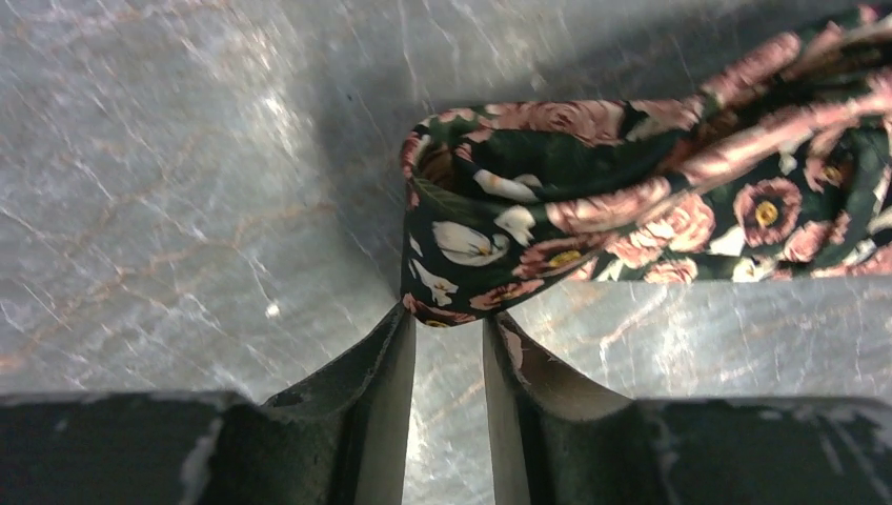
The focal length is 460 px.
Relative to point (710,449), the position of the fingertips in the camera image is higher.
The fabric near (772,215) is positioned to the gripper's right.
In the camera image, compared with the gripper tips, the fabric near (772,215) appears higher.
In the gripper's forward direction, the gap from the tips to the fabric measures 0.019 meters.
